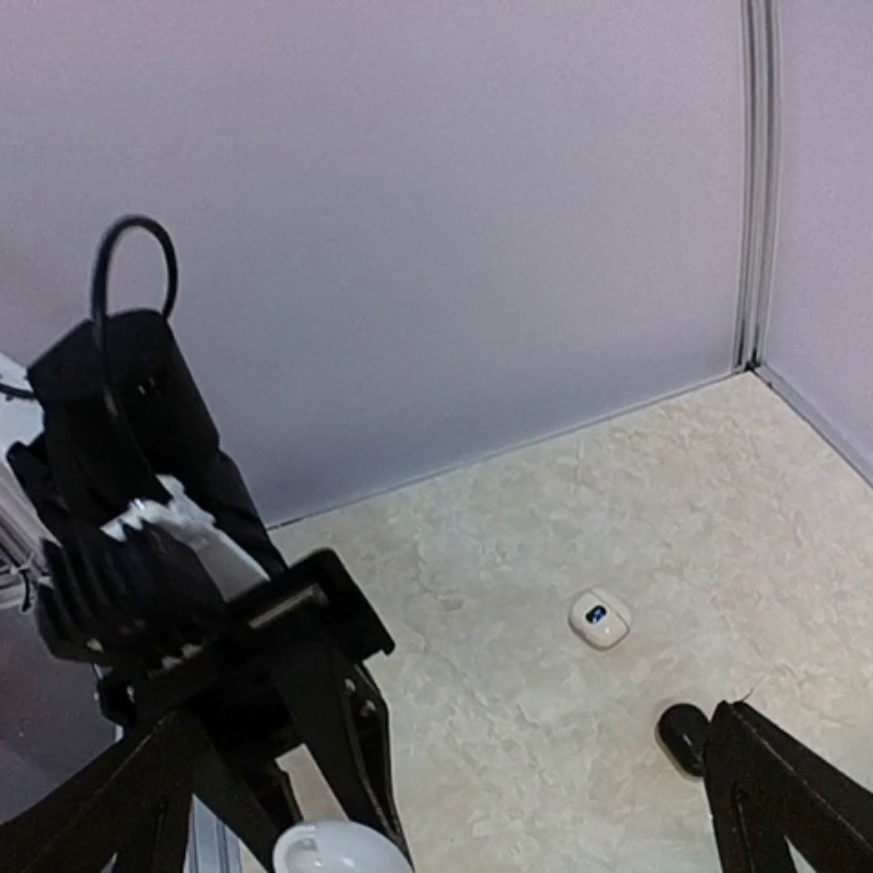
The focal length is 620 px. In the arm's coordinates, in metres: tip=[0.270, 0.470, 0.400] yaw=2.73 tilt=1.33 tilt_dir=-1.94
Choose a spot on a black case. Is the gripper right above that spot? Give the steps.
Black case: at (684, 732)
Where the gripper would land: below the image
Gap right in the image ≈ 0.116 m
Gap up in the image ≈ 0.138 m
Image right, in the arm's axes = (cos(yaw), sin(yaw)) = (cos(2.73), sin(2.73)) = (-0.916, 0.400)
Image up, in the arm's axes = (-sin(yaw), cos(yaw)) = (-0.400, -0.916)
Move = gap right × image right + gap up × image up = 0.116 × (-0.916, 0.400) + 0.138 × (-0.400, -0.916) = (-0.161, -0.080) m
Goal = tip + move = (0.270, 0.470) + (-0.161, -0.080) = (0.109, 0.390) m
Length of the move = √((-0.161)² + (-0.080)²) = 0.180 m
Lined up (within 0.02 m)? 0.180 ≥ 0.02, so no
